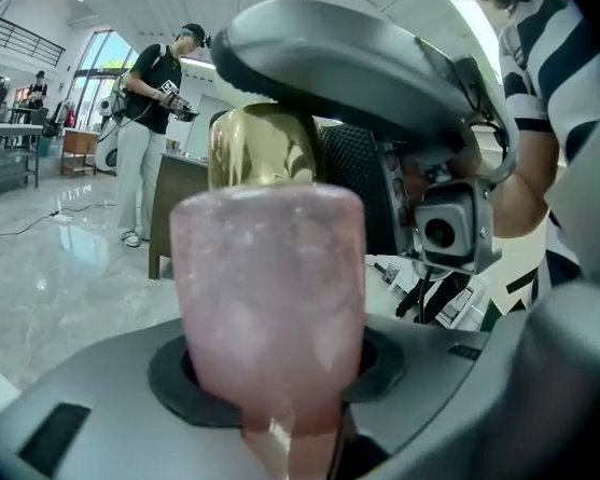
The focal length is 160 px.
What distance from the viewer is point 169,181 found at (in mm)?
592

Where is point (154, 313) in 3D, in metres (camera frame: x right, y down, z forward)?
(-0.715, 0.391, 0.602)

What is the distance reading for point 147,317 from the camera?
557 mm

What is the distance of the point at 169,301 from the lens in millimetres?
711

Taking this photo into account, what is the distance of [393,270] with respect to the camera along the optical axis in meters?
2.428

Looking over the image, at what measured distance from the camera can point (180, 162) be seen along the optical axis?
0.577 metres

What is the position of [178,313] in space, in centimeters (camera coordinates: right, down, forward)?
(-62.3, 40.1, 68.5)

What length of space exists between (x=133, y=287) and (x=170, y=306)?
0.263 m

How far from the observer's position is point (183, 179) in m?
0.614

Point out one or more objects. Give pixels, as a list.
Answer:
- bottle (266, 297)

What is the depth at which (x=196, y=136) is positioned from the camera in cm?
341.5

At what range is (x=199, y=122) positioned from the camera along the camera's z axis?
129.17 inches
